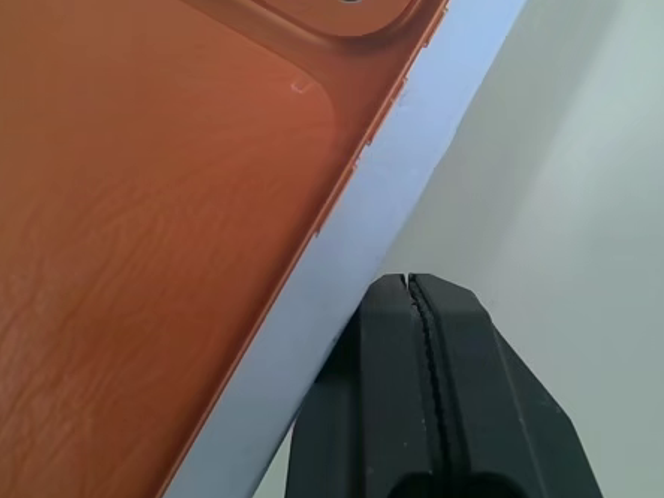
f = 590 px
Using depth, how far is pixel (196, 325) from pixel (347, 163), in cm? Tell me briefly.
Straight-line distance, pixel (196, 325) to pixel (347, 163): 3.1 cm.
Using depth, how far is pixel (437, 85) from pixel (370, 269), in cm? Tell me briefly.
Straight-line distance, pixel (437, 85) to pixel (370, 269): 2.7 cm.
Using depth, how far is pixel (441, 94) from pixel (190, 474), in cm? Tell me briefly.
Straight-line distance, pixel (441, 94) to pixel (190, 474): 5.9 cm.
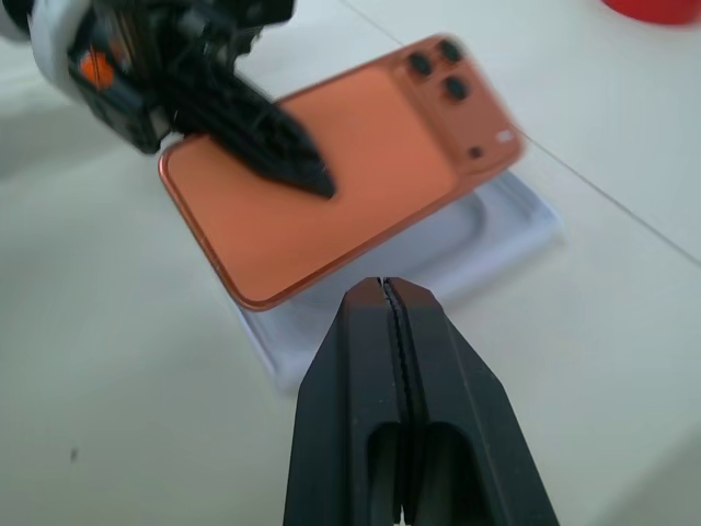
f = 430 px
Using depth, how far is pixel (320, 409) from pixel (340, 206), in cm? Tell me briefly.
Straight-line distance, pixel (320, 409) to pixel (340, 206): 11.3 cm.
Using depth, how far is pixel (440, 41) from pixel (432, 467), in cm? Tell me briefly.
Straight-line distance, pixel (440, 41) to pixel (432, 467): 18.9 cm.
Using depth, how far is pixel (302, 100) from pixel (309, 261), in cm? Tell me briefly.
Straight-line distance, pixel (302, 100) to pixel (309, 261): 6.7 cm.
